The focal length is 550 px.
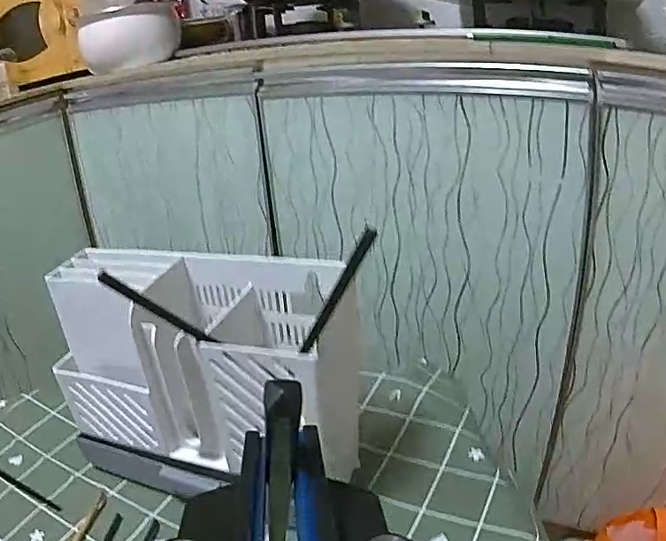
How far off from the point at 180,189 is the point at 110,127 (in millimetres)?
189

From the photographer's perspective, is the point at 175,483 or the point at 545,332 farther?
the point at 545,332

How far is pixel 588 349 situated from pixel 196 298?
49.3cm

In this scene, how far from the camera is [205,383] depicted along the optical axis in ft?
1.194

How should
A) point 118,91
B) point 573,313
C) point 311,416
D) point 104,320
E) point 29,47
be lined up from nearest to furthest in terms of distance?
1. point 311,416
2. point 104,320
3. point 573,313
4. point 118,91
5. point 29,47

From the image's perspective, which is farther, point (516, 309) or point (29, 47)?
point (29, 47)

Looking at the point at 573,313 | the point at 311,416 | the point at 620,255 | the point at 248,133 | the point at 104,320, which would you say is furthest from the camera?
the point at 248,133

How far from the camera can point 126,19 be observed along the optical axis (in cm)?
80.1

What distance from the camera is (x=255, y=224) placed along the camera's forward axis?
83.1 centimetres

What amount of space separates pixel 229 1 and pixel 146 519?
1132 mm

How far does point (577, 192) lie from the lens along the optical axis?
587 millimetres

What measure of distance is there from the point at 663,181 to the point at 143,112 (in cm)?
76.8

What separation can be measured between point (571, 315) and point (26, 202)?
921 millimetres

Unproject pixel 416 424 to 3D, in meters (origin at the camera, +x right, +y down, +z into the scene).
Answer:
(0.079, 0.141, 0.489)

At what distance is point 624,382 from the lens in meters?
0.627

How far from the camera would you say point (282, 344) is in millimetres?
417

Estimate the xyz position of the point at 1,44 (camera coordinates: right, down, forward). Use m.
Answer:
(-0.846, -0.620, 1.152)

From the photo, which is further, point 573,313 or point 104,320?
point 573,313

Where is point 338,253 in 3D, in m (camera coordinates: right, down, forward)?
(0.008, -0.024, 0.785)

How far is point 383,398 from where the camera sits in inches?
20.63

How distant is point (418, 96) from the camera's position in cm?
63.7

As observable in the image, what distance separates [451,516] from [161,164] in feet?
2.353

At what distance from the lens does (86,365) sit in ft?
1.373
